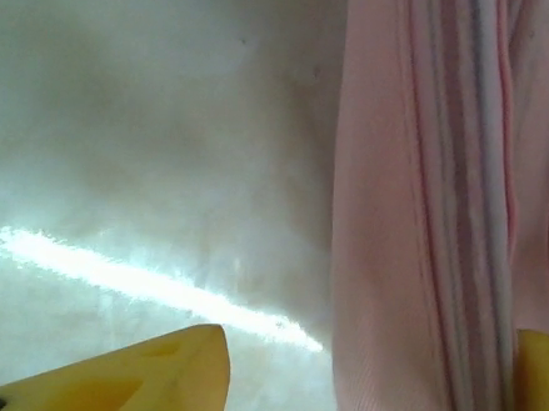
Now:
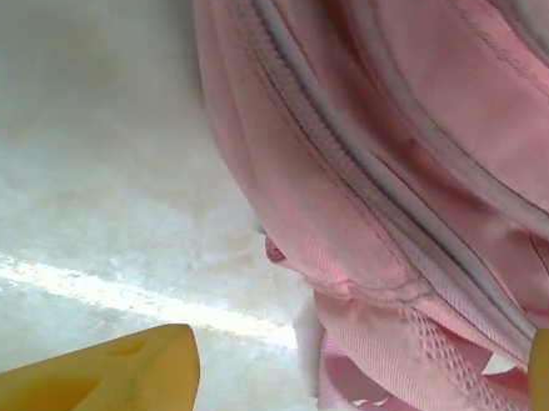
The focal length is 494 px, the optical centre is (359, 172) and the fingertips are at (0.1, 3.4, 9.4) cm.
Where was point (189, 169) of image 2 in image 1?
[197, 202]
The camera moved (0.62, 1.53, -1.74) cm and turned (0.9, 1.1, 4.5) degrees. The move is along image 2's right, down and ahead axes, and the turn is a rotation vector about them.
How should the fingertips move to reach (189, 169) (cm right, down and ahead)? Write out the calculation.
Match in image 1: (197, 202)
Lens distortion: small
Corrected for the turn = (197, 202) rotated by (-0.9, -1.1, -4.5) degrees = (189, 223)
Disparity in y = 223 − 169 = 54 px
Pixels from centre = 223 − 172 = 51 px
Depth = (focal length × move down − pixels from centre × move ahead) / disparity = (494 × 1.53 − 51 × (-1.74)) / 54 = (755.82 − (-88.74)) / 54 = 844.56 / 54 = 15.6 cm
Right of the camera = (x − centre x) × depth / focal length = (189 − 359) × 15.6 / 494 = -5.4 cm
Down from the camera = (y − centre y) × depth / focal length = (169 − 172) × 15.6 / 494 = -0.1 cm
Offset = (right, down, depth) − fingertips = (-5.4, -0.1, 15.6) − (0.1, 3.4, 9.4) = (-5.5, -3.5, 6.2) cm
Is that point where the fingertips would close? no
